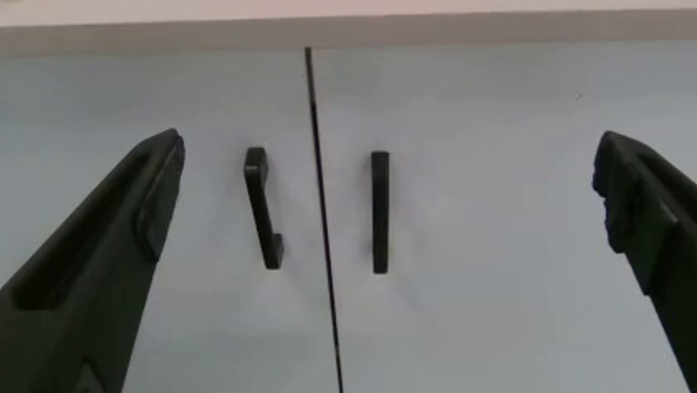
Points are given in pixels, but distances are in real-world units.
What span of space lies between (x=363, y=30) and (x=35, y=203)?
27.7cm

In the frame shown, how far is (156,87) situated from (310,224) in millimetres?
146

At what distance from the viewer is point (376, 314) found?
0.48 metres

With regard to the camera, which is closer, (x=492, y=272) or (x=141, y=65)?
(x=141, y=65)

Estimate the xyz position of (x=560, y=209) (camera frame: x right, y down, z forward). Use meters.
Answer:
(0.149, 0.009, 0.382)

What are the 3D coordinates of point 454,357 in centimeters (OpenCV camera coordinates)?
(10.0, 15.2, 52.6)

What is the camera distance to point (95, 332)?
85mm

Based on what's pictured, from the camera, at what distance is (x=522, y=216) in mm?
387

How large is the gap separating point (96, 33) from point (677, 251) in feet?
0.91

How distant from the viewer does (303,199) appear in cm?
37.9

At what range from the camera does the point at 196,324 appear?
501 millimetres

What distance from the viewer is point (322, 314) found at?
0.48 meters

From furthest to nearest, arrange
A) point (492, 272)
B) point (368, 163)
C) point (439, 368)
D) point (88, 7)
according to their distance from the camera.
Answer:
1. point (439, 368)
2. point (492, 272)
3. point (368, 163)
4. point (88, 7)

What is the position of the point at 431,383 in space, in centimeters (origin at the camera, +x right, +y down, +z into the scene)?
(8.4, 19.0, 56.5)

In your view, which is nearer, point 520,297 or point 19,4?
point 19,4

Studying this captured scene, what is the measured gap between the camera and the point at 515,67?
29.7 centimetres

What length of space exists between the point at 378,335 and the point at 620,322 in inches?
8.38

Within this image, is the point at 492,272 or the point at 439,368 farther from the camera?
the point at 439,368

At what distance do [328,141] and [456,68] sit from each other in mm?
90

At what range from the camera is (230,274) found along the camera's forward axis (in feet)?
1.46

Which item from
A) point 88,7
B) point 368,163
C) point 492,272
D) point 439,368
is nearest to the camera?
point 88,7

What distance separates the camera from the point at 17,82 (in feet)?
1.02

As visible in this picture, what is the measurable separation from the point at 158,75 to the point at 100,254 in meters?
0.24
